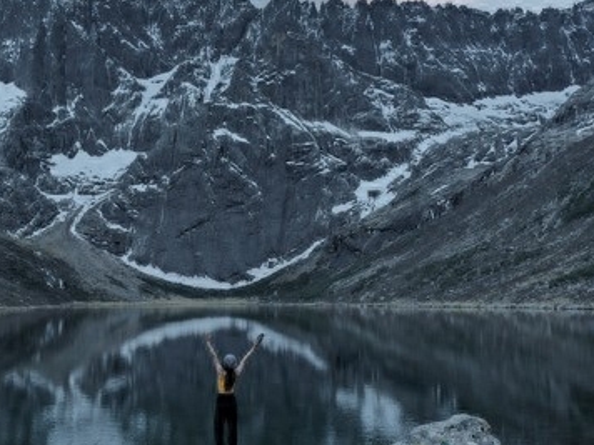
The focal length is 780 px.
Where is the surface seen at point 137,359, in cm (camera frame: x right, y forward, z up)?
(-1480, 7154, -1276)

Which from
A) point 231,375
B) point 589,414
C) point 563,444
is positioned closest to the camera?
point 231,375

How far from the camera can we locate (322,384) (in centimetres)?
5316

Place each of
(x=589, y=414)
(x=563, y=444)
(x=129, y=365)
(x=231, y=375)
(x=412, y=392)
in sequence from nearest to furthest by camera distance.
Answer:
(x=231, y=375) < (x=563, y=444) < (x=589, y=414) < (x=412, y=392) < (x=129, y=365)

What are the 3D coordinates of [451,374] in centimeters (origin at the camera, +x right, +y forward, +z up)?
(1080, 5710, -1078)

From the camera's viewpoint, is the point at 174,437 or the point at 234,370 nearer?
the point at 234,370

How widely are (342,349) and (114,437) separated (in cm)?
4719

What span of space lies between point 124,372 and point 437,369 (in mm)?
24116

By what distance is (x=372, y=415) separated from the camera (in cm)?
4041

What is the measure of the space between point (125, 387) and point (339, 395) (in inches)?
577

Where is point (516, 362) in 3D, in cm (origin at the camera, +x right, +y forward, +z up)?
(1669, 6258, -1081)

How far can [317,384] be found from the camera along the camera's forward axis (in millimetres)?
53212

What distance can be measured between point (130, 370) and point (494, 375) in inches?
1086

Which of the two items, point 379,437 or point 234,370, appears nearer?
point 234,370

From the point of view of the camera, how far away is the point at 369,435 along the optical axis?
35107 mm

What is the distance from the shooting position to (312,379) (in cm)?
5617

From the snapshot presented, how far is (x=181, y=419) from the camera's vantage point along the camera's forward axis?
39635 mm

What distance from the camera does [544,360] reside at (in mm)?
62807

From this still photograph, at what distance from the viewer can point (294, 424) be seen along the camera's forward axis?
38336mm

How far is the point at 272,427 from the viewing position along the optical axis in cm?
3737

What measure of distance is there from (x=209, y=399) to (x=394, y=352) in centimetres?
3168

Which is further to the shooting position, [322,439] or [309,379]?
[309,379]

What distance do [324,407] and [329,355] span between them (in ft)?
99.2
